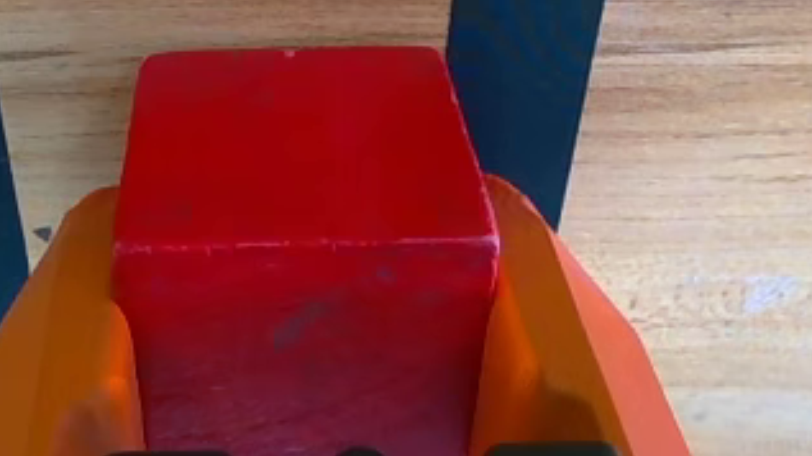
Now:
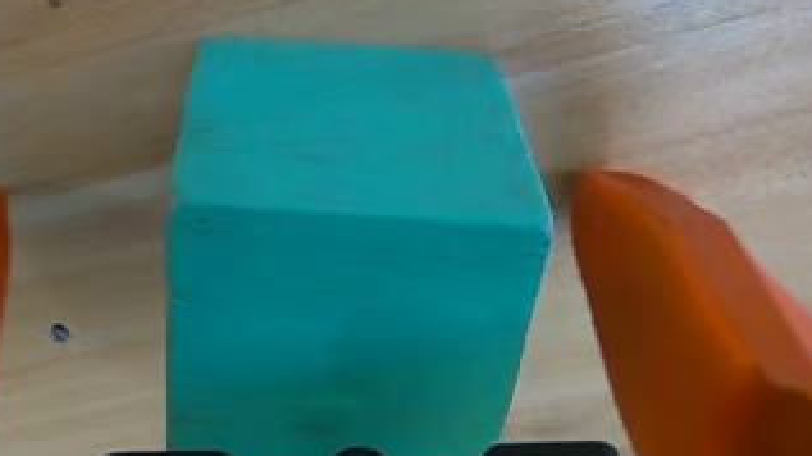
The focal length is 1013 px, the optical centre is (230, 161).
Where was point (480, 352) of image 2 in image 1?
moved
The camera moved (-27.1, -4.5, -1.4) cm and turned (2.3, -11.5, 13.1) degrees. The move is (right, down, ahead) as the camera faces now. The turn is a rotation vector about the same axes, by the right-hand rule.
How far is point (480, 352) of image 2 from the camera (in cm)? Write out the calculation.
Same point in image 1: it moved, so can't triangulate
Depth ≈ 11.0 cm
